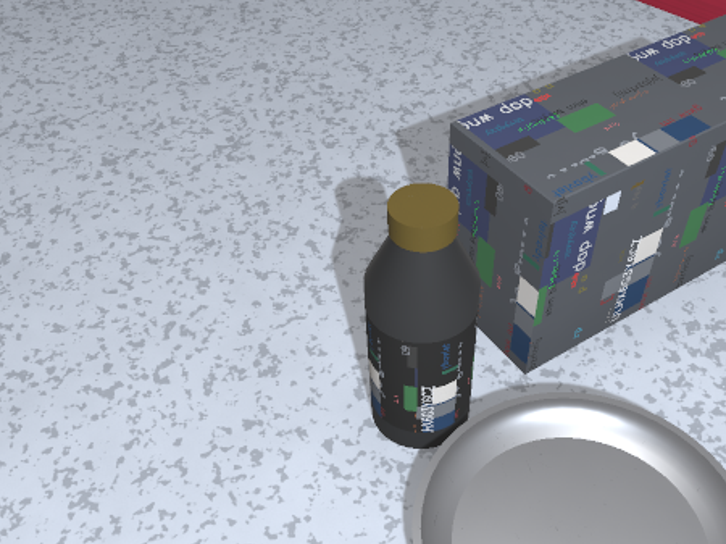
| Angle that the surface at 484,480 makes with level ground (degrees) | 0 |
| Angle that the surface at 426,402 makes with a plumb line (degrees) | 0 |
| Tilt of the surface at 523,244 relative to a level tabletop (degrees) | 90 |
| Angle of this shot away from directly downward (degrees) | 47 |
